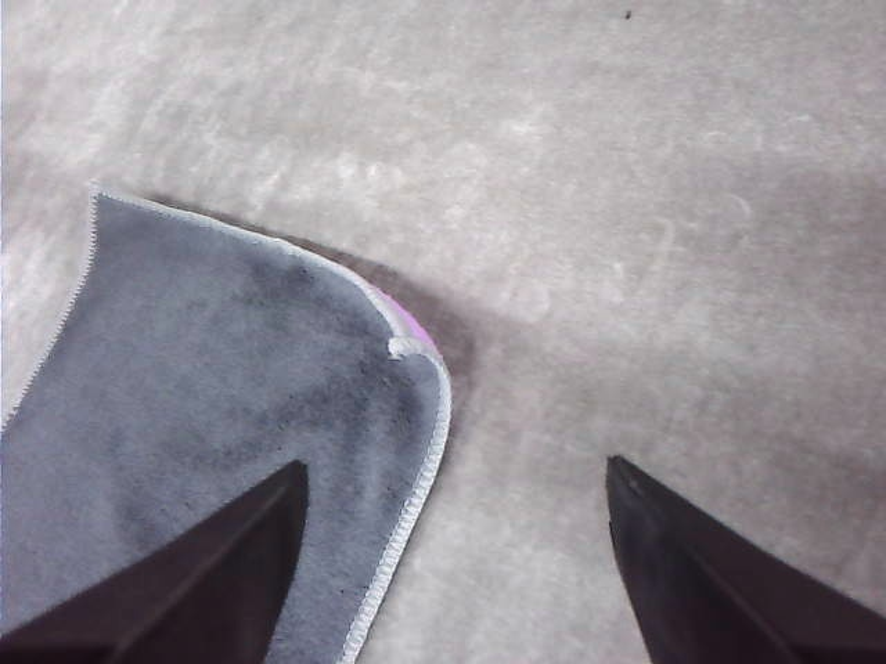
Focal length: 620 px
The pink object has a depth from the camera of 21.5 centimetres.
